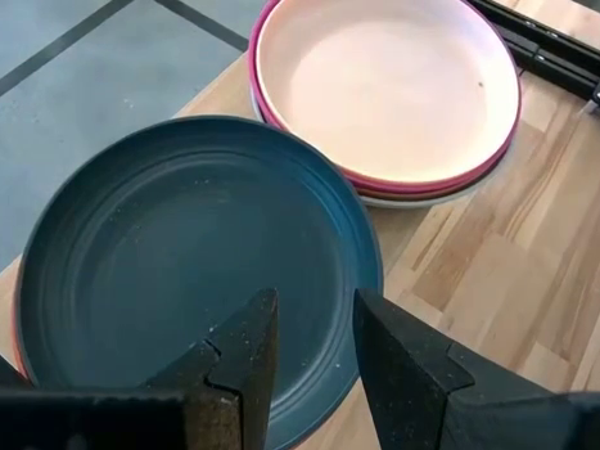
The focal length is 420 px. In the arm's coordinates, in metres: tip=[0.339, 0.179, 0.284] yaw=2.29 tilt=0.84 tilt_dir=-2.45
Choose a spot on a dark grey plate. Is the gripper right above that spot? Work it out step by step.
Dark grey plate: pixel (190, 257)
Where the gripper would land: (296, 381)
Gap right in the image ≈ -0.061 m
Gap up in the image ≈ 0.070 m
Image right, in the arm's axes = (cos(yaw), sin(yaw)) = (cos(2.29), sin(2.29)) = (-0.659, 0.752)
Image up, in the arm's axes = (-sin(yaw), cos(yaw)) = (-0.752, -0.659)
Move = gap right × image right + gap up × image up = -0.061 × (-0.659, 0.752) + 0.070 × (-0.752, -0.659) = (-0.012, -0.092) m
Goal = tip + move = (0.339, 0.179) + (-0.012, -0.092) = (0.327, 0.087) m
Distance to move = √((-0.012)² + (-0.092)²) = 0.093 m
Lined up (within 0.02 m)? 0.093 ≥ 0.02, so no
